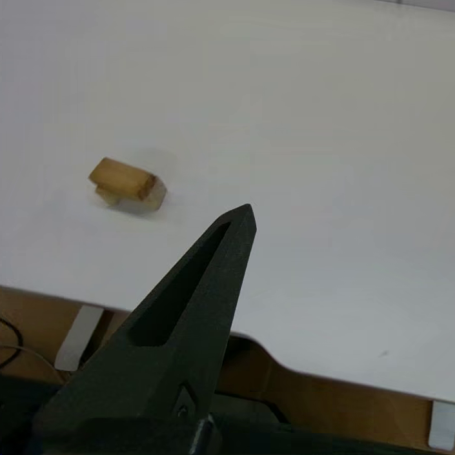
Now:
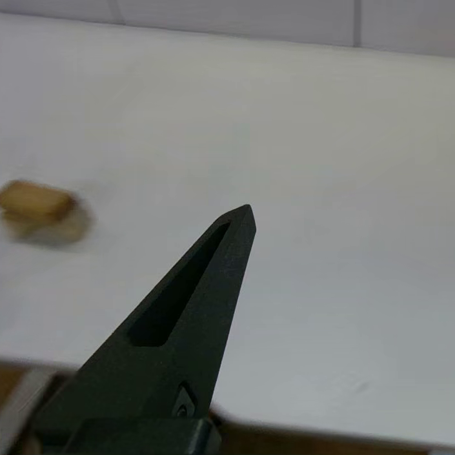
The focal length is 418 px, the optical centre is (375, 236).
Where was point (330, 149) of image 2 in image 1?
[368, 126]
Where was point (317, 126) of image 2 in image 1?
[357, 100]
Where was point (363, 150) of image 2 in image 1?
[397, 128]
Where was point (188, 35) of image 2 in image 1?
out of view
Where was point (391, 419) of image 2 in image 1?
[404, 381]
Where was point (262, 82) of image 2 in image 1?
[305, 43]
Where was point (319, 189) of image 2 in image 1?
[356, 170]
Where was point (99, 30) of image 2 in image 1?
out of view
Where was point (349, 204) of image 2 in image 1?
[382, 187]
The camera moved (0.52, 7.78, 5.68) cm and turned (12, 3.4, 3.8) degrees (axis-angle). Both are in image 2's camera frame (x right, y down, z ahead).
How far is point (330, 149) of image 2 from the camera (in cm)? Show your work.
In image 1: (368, 126)
Lens distortion: small
With the camera's turn undone = (368, 126) rotated by (-12, -3.4, -3.8) degrees = (339, 217)
Shift in y = 217 − 149 = 68 px
Pixels from centre = 217 − 236 = -19 px
Depth = (focal length × move down − pixels from centre × move ahead) ÷ shift = (418 × 7.78 − (-19) × 5.68) ÷ 68 = (3252.04 − (-107.92)) ÷ 68 = 3359.96 ÷ 68 = 49.4 cm
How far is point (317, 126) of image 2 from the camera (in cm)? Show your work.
In image 1: (357, 100)
Lens distortion: small
With the camera's turn undone = (357, 100) rotated by (-12, -3.4, -3.8) degrees = (328, 194)
Shift in y = 194 − 126 = 68 px
Pixels from centre = 194 − 236 = -42 px
Depth = (focal length × move down − pixels from centre × move ahead) ÷ shift = (418 × 7.78 − (-42) × 5.68) ÷ 68 = (3252.04 − (-238.56)) ÷ 68 = 3490.6 ÷ 68 = 51.3 cm
